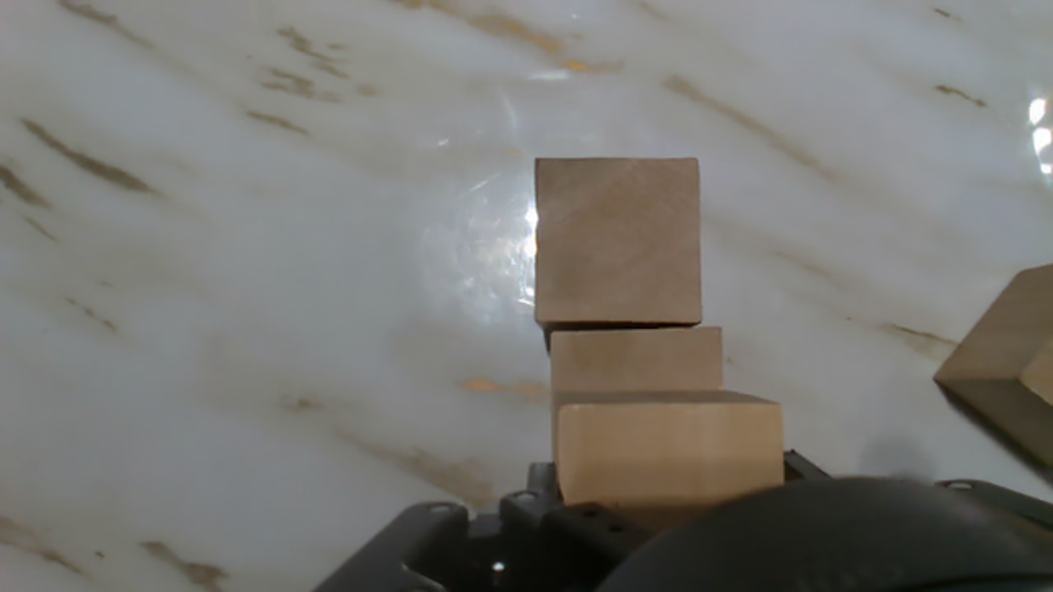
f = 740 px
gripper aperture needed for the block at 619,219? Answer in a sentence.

Width-wise, the block at 619,219 comes in at 5.6 cm.

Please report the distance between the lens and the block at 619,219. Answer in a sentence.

The camera is separated from the block at 619,219 by 25.9 cm.

